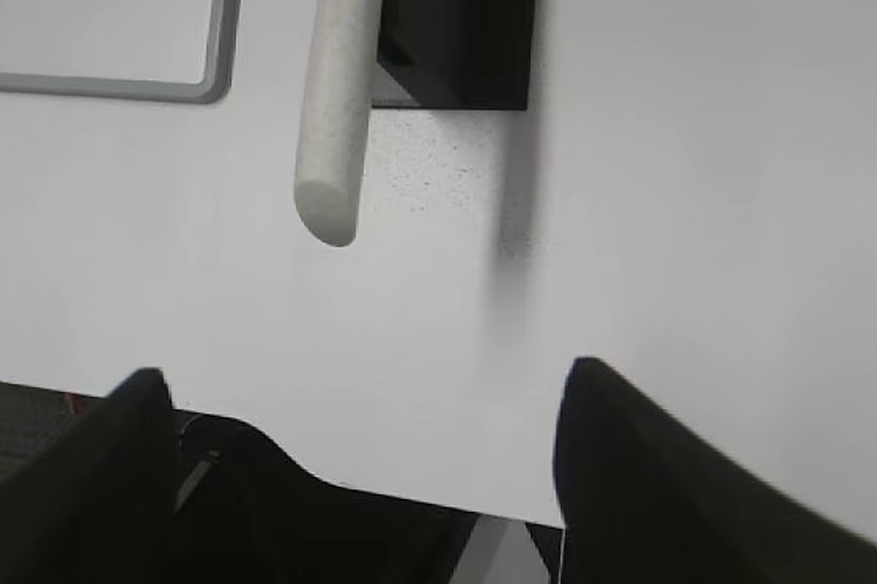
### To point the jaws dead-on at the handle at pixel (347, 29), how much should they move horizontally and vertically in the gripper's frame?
left 0.4 centimeters; up 4.0 centimeters

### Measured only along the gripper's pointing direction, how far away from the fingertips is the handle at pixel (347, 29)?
approx. 13.7 centimeters

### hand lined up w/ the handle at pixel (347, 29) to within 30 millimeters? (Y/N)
N

